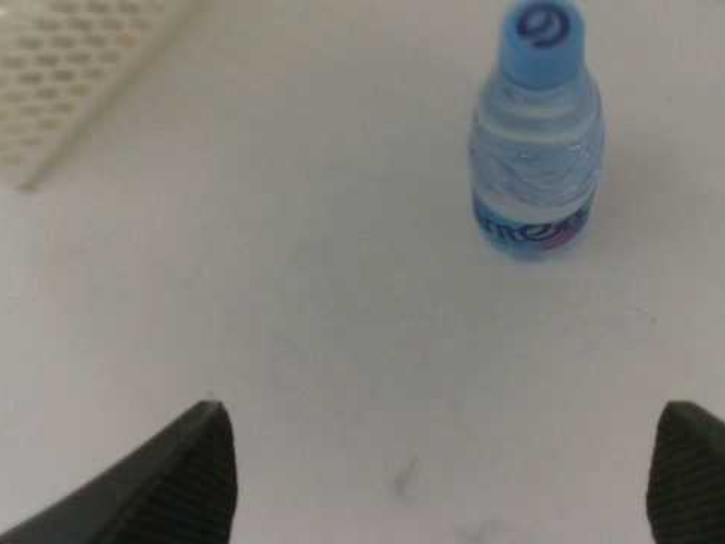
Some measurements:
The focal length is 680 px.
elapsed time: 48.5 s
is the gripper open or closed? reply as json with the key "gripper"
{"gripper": "open"}
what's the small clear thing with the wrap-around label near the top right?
it's a small plastic water bottle.
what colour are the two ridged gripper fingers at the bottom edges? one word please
black
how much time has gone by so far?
48.5 seconds
Under 8.7 inches from the camera, the point at x=82, y=173? Return a boolean.
False
How far from the camera would you say the point at x=468, y=522 is? Tell me briefly.
It's 13.5 inches away.
whats closer to the camera the bottle at x=536, y=144 or the point at x=707, y=481
Tell me briefly.
It's the point at x=707, y=481.
